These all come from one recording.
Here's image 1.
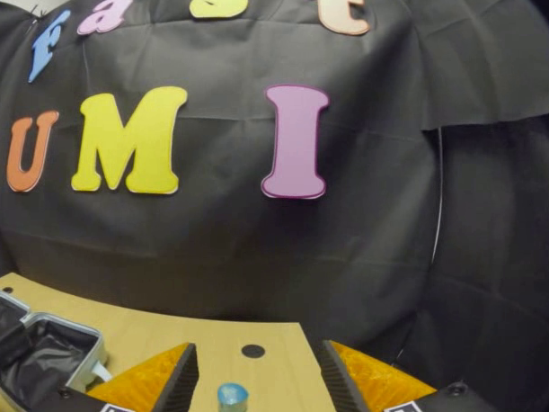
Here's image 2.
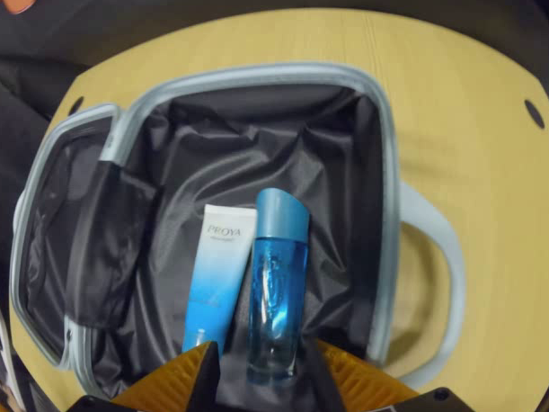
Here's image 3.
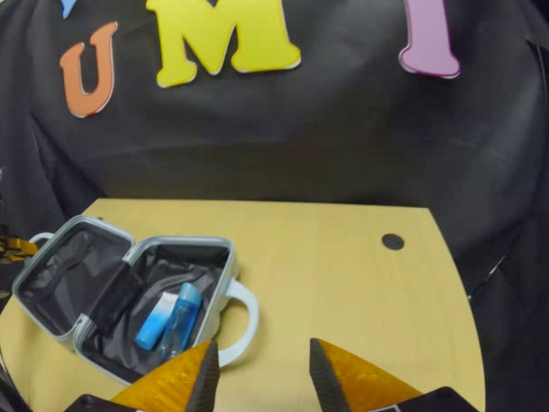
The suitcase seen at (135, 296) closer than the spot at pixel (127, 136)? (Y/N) Y.
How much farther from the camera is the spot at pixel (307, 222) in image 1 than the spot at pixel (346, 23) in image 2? 40.3 centimeters.
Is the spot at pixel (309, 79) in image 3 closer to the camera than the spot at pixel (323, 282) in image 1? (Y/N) Y.
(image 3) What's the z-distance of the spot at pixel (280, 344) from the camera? 42.4 centimeters.
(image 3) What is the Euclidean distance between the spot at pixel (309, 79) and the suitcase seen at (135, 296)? 63.9 centimeters.
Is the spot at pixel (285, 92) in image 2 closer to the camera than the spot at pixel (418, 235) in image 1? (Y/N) Y.
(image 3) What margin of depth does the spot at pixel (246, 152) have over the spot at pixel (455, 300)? 30.3 centimeters.
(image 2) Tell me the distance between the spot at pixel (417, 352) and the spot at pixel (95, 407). 26.9 centimeters.
